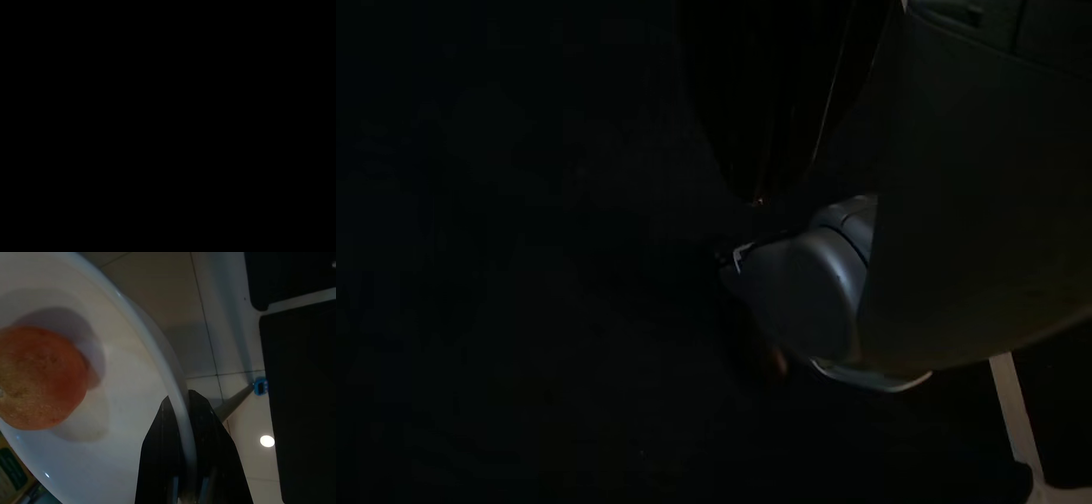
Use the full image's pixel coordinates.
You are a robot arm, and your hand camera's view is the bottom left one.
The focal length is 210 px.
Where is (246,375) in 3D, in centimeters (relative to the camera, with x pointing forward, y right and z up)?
(83.7, 30.9, 1.2)

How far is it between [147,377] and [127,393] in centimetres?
2.2

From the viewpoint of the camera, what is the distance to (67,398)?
0.422 feet

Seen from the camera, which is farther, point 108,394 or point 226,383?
point 226,383

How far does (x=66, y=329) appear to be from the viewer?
129mm

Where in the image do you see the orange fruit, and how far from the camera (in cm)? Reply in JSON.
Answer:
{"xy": [39, 378], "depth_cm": 11.6}

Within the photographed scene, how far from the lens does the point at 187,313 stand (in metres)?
0.842

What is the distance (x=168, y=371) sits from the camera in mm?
66

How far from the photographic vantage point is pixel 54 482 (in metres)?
0.160

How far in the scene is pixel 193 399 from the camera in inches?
3.21

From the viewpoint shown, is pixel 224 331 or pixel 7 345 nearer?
pixel 7 345

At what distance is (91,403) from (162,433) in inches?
3.76

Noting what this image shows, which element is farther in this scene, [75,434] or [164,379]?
[75,434]

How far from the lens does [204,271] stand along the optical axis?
0.779m

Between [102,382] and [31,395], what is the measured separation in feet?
0.136

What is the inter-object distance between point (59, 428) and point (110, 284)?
139mm

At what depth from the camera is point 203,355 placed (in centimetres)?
87.7

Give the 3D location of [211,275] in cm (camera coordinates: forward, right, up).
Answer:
(77.7, 15.5, 38.3)
